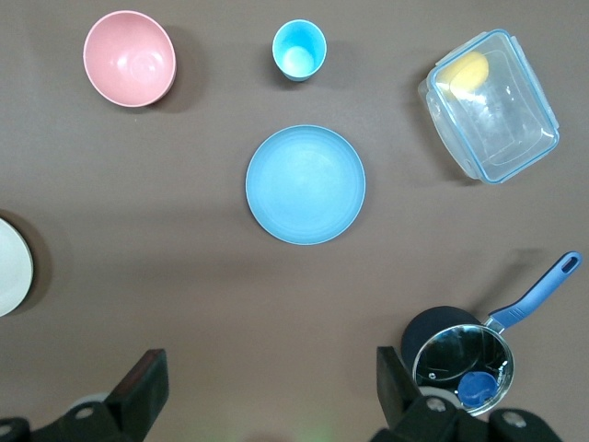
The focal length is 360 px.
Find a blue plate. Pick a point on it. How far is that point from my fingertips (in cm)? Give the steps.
Where the fingertips would meet: pixel (273, 352), depth ≈ 16.4 cm
Blue plate: pixel (306, 183), depth ≈ 61.4 cm
Ahead = object depth − fingertip depth = 61.4 − 16.4 = 45.0 cm
Right of the fingertips ≈ 2.7 cm
Down from the fingertips ≈ -12.6 cm
Straight-line distance = √(ahead² + right² + down²) = √(45.0² + 2.7² + (-12.6)²) = 46.8 cm
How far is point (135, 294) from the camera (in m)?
0.648
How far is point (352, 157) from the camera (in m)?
0.605
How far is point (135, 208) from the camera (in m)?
0.621
